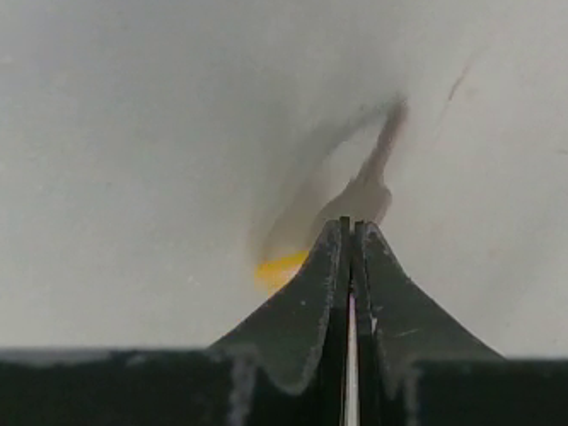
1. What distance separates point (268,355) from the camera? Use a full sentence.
From the viewpoint of this photo, point (268,355) is 3.1 inches away.
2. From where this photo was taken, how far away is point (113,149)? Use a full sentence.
Measured from the camera, point (113,149) is 7.1 inches away.
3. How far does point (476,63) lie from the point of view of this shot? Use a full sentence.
Point (476,63) appears at a camera distance of 7.6 inches.
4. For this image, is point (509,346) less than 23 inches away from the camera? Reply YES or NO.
YES.
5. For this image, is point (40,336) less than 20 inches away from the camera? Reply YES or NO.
YES.
